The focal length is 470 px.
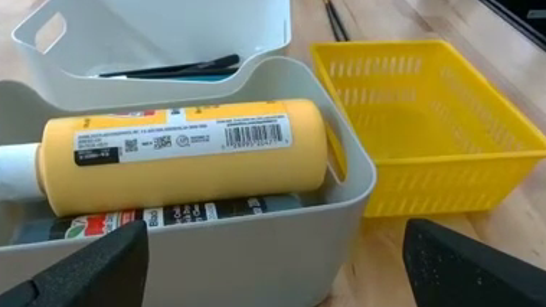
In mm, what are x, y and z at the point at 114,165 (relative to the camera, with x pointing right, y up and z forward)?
(-74, -5, 212)

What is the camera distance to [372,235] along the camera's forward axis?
29.1 centimetres

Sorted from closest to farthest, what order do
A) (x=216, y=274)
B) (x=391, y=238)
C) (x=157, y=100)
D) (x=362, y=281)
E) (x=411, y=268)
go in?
(x=411, y=268), (x=216, y=274), (x=362, y=281), (x=391, y=238), (x=157, y=100)

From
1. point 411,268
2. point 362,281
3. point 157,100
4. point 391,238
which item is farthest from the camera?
point 157,100

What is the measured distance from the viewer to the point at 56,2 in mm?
373

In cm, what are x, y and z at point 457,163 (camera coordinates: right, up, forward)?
(10.1, -0.6, 26.5)

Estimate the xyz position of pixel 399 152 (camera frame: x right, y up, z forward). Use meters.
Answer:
(0.095, 0.001, 0.364)

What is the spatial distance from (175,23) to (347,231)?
300mm

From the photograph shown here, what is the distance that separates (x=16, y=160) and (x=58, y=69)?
122 millimetres

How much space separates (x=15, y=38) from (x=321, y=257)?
24.9cm

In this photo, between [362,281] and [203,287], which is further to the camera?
[362,281]

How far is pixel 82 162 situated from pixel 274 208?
0.307 feet

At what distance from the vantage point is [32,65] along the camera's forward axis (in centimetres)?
31.5

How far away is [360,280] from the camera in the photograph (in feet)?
0.863

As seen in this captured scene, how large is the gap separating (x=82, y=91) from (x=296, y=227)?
208 mm

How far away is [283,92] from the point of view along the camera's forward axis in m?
0.295

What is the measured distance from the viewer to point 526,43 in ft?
1.747

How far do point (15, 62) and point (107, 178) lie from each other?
1.026 ft

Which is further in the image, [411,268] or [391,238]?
[391,238]

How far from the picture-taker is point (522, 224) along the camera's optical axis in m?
0.305

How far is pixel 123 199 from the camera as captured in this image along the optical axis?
0.218 metres

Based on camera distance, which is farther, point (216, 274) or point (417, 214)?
point (417, 214)

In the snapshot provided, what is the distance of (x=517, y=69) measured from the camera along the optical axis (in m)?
0.480
